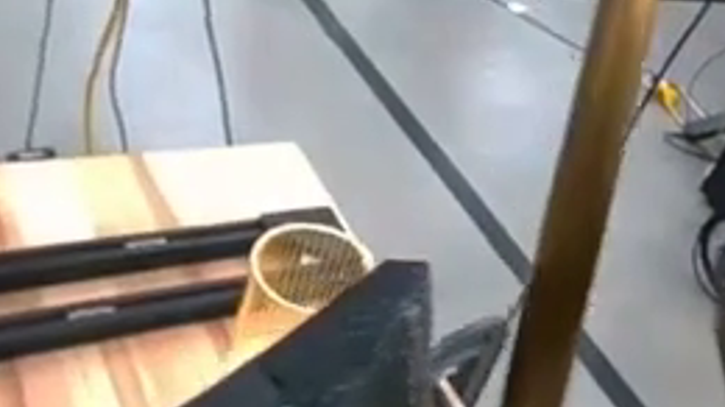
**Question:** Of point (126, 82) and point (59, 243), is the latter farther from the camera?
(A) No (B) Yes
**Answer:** A

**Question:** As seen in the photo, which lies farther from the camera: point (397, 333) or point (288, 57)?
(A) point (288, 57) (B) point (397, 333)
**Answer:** A

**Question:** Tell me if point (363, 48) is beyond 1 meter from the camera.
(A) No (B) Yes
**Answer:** B

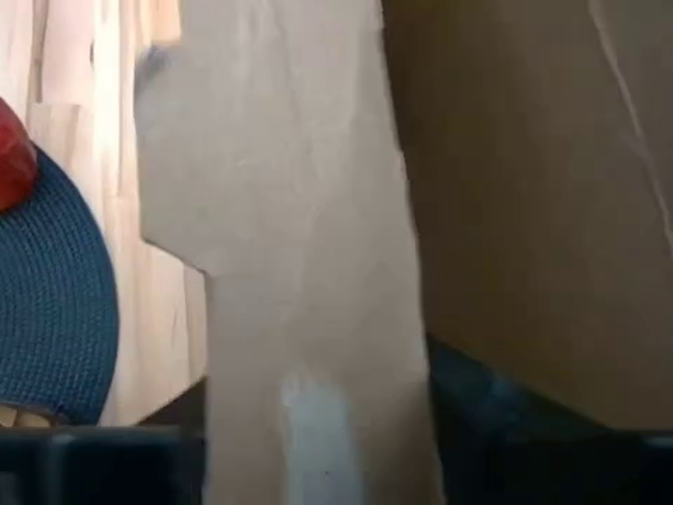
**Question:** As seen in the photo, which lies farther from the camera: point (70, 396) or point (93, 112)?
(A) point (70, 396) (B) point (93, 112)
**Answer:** B

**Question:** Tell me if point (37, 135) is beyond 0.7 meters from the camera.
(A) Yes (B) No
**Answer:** B

